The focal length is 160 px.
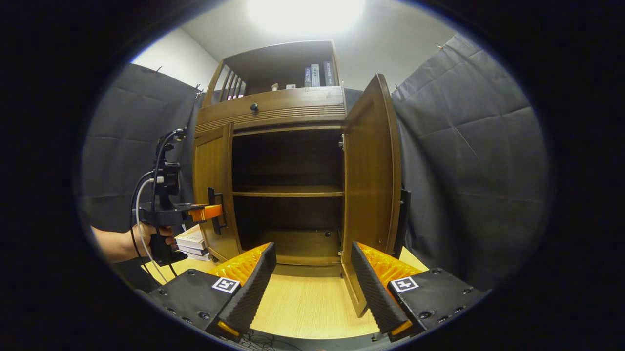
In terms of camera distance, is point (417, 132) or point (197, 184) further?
point (417, 132)

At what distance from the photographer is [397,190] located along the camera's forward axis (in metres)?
0.17

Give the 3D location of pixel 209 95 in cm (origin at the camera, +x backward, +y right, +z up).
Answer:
(-48.7, -46.1, 42.0)

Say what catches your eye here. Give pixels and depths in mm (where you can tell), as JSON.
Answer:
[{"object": "light wooden table", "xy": [302, 302]}, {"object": "bare shelf", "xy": [288, 191], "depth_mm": 479}, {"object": "dark knob", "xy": [254, 107], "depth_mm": 434}]

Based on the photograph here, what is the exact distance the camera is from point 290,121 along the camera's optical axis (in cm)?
43.8

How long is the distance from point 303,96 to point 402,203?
444 millimetres

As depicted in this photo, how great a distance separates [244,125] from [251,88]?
604 mm

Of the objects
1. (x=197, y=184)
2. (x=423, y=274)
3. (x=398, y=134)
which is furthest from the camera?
(x=197, y=184)

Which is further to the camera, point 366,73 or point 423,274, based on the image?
point 366,73

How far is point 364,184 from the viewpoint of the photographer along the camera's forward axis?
30.2 centimetres

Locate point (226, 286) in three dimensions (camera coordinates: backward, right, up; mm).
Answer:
(-57, -48, -68)

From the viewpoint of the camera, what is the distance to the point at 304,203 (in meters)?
0.82

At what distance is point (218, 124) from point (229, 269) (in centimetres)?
54.9

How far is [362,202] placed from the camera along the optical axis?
0.32 meters

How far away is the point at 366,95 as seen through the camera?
0.735 ft

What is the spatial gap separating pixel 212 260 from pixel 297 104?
0.79 metres

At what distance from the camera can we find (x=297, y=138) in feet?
1.87

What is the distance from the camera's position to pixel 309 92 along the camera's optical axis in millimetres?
441
